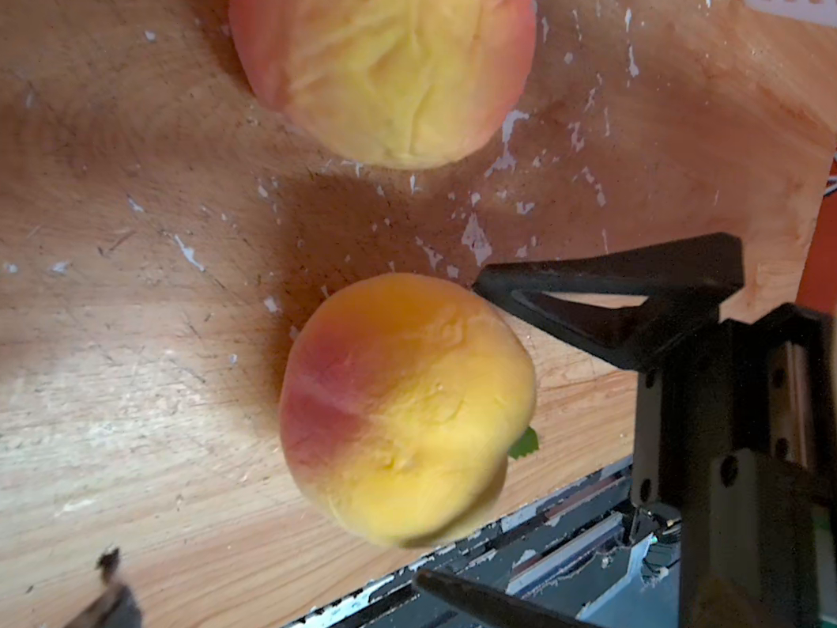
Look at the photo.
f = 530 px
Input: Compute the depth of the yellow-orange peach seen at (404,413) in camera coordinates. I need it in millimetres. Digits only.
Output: 135
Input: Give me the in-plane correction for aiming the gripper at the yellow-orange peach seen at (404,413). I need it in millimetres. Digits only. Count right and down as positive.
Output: 1, -5
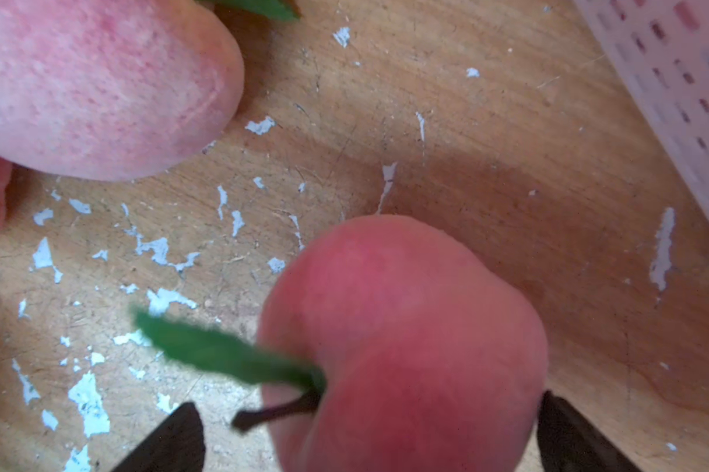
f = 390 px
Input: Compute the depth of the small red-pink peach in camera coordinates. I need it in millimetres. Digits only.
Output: 77
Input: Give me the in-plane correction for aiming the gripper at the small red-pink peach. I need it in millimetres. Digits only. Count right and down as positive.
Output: 6, -24
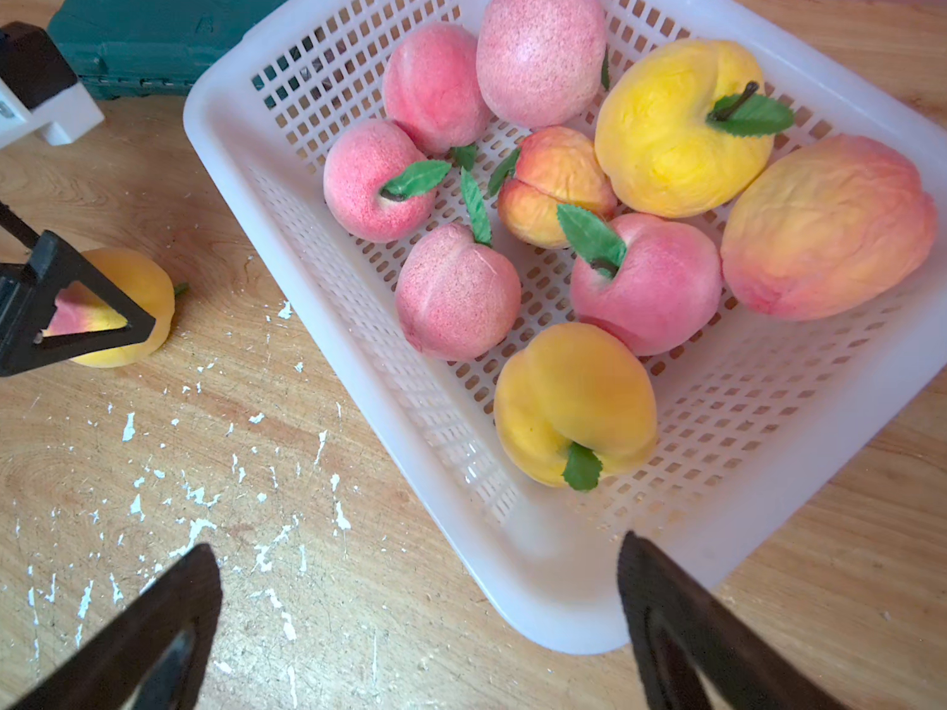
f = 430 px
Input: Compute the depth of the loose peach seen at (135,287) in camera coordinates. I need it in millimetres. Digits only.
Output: 287
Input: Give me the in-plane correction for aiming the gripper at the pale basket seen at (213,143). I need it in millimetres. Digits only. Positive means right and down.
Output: -125, -64
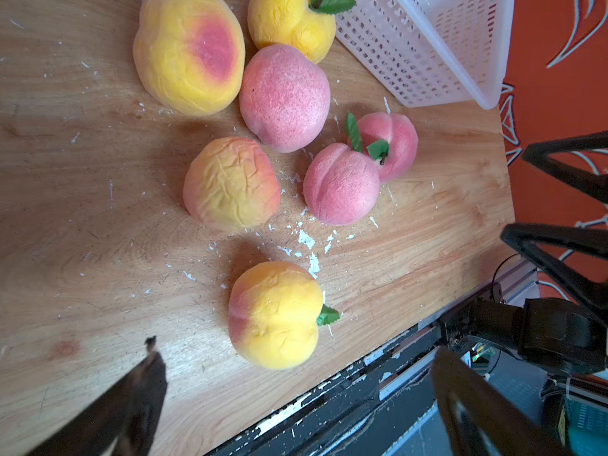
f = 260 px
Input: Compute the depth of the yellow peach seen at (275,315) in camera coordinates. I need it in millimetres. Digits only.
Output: 180
